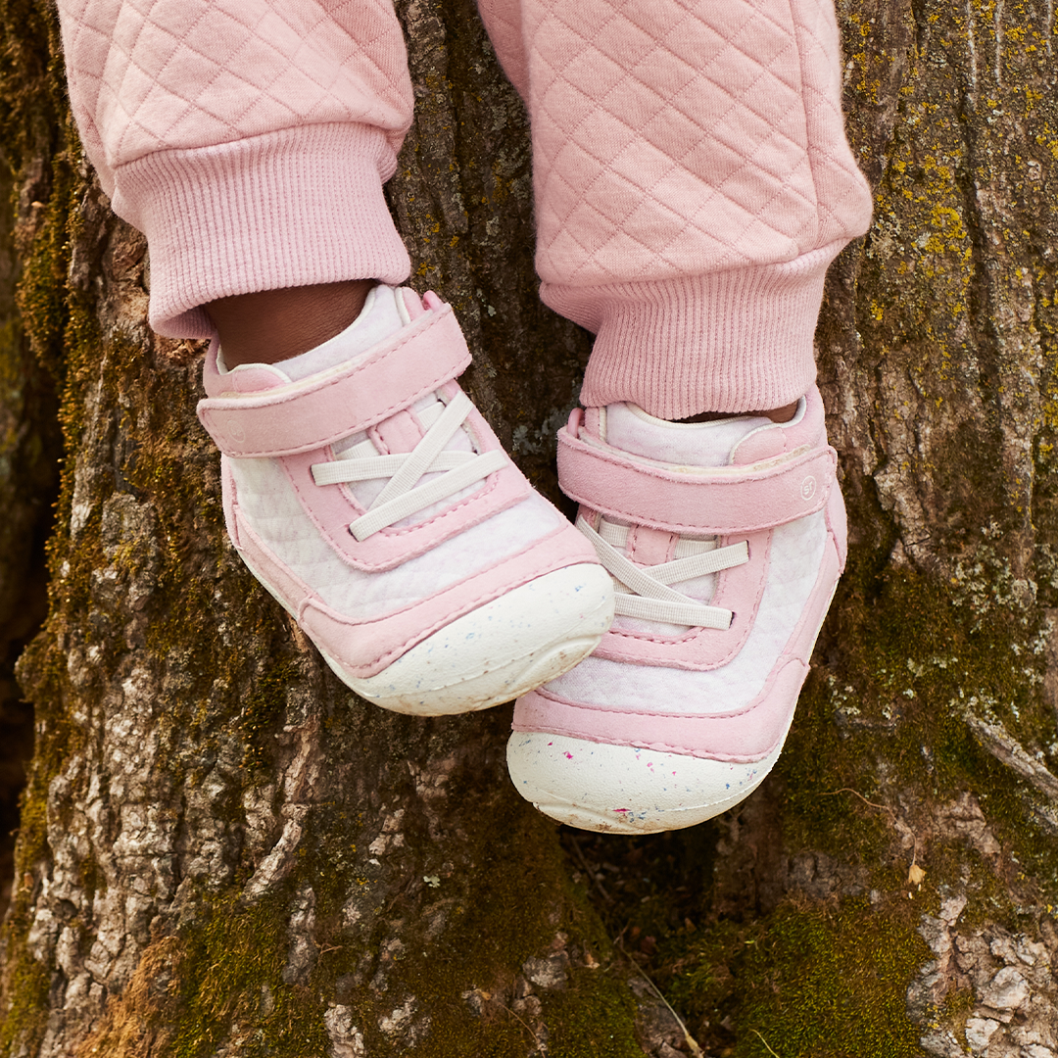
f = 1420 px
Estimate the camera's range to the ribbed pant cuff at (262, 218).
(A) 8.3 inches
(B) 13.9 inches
(B) 13.9 inches
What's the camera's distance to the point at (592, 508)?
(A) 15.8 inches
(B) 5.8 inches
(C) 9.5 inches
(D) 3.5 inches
(A) 15.8 inches
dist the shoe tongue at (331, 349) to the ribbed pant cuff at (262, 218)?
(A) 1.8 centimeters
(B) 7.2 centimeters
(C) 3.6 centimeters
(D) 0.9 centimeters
(C) 3.6 centimeters
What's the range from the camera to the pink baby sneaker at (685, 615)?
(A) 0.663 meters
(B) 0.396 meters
(B) 0.396 meters
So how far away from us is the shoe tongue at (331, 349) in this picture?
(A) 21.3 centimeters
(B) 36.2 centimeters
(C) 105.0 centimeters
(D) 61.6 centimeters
(B) 36.2 centimeters
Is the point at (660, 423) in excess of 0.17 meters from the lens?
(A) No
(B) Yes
(B) Yes
